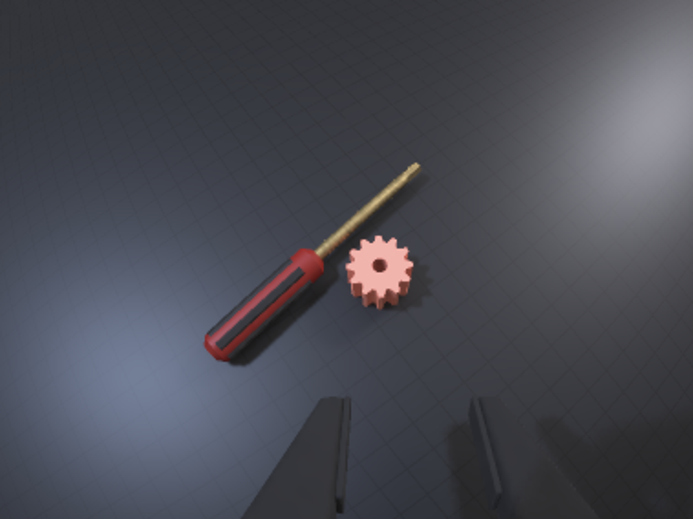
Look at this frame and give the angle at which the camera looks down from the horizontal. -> 67°
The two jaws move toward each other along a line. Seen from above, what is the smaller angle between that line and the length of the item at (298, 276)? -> 47°
